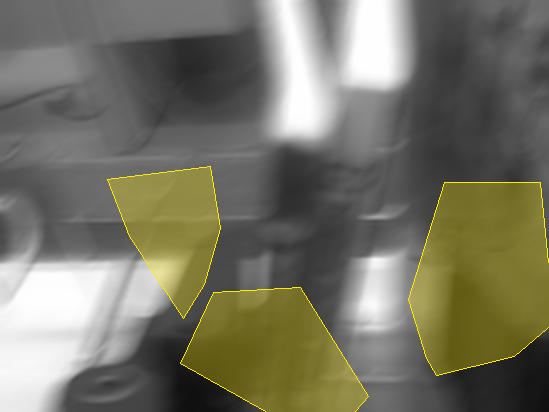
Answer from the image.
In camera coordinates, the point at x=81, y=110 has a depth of 2.04 m.
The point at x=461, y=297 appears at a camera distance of 0.09 m.
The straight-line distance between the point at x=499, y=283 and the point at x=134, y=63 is 1.81 m.
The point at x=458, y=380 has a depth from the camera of 0.10 m.
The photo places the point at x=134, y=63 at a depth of 1.80 m.
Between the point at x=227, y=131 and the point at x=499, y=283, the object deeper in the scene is the point at x=227, y=131.
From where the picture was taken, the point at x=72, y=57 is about 2.35 m away.
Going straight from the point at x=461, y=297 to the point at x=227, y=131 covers 1.77 m.
